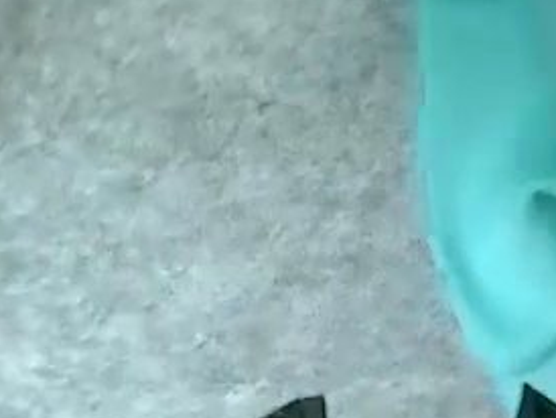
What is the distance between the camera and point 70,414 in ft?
0.72

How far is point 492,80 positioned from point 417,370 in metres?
0.07

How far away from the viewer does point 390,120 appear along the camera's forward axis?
189 mm

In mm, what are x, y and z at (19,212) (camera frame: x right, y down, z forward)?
(-55, 1, 207)

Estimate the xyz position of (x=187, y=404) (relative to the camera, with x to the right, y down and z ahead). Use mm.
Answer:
(-21, 46, 214)

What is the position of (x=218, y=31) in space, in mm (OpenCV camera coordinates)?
(-12, -35, 189)

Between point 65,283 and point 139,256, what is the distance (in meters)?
0.02

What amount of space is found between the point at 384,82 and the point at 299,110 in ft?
0.06

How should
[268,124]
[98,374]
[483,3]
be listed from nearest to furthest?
[483,3], [268,124], [98,374]

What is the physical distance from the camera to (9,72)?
19.8 cm

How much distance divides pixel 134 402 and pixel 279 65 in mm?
86

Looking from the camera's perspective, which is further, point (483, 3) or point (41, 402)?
point (41, 402)

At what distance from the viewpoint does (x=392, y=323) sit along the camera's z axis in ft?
0.66

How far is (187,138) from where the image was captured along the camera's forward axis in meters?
0.20

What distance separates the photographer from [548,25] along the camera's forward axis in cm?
16.9

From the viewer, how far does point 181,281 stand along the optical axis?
0.20 metres

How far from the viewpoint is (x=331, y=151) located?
19.2cm

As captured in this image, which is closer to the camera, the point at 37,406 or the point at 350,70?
the point at 350,70

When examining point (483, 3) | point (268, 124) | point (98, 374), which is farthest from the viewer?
point (98, 374)

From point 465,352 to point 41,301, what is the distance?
96 millimetres

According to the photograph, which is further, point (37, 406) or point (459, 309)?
point (37, 406)

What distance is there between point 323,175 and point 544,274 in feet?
0.17

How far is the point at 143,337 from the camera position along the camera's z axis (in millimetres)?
211
